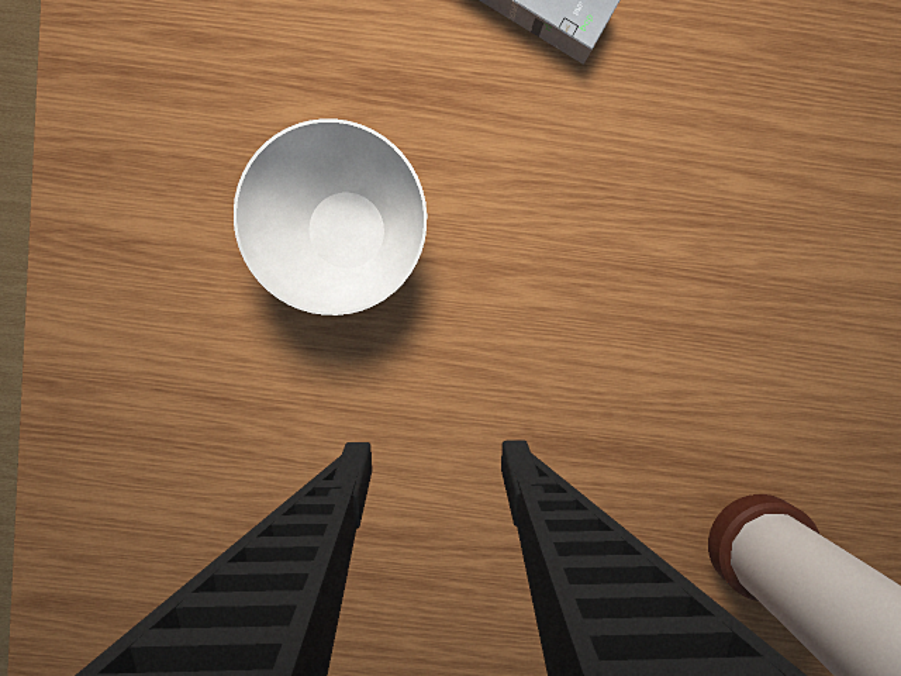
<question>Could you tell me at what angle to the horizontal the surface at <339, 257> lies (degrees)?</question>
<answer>0</answer>
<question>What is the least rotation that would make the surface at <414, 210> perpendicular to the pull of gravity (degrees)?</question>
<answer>62</answer>
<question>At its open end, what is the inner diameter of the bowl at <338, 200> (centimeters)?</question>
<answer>13.4</answer>
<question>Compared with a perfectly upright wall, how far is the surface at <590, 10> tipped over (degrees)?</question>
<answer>90</answer>
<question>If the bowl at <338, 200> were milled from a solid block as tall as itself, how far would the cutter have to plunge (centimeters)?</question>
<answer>5.5</answer>
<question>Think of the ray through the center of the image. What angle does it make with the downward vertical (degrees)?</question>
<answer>4</answer>
